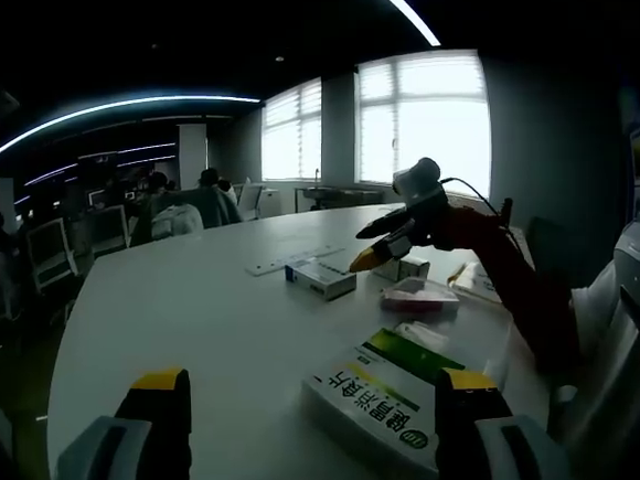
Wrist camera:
[request] What's the depth to the spot at pixel column 401, row 253? Answer in m. No need to be exact. Tell me briefly.
[reply] It's roughly 0.3 metres from the lens.
[request] Estimate the camera's range to the spot at pixel column 190, row 91. Answer in m. No need to be exact. Tell me briefly.
[reply] Its depth is about 3.2 metres.
[request] The spot at pixel column 217, row 115 closer than 3 metres to the lens? Reply YES or NO.
[reply] NO
[request] If I'm looking through this camera, how far away is the spot at pixel column 266, row 248? Answer in m. No need to be exact. Tell me briefly.
[reply] Roughly 0.7 metres.
[request] Find the distance between the spot at pixel column 496, row 137 and the camera. Answer in m. No need to be exact. Tell me briefly.
[reply] That's 1.7 metres.
[request] Let me know the depth of the spot at pixel column 364, row 150. Answer in m. No need to be exact. Tell me briefly.
[reply] Roughly 3.0 metres from the viewpoint.
[request] what is distance of the spot at pixel column 377, row 107 to the camera
Answer in m. No need to be exact. Tell me briefly.
[reply] About 2.7 metres from the camera.
[request] How much distance lies between the spot at pixel column 401, row 253 and the spot at pixel column 217, row 115, point to point? Answer in m. No need to be exact. Tell me briefly.
[reply] Just about 6.4 metres.
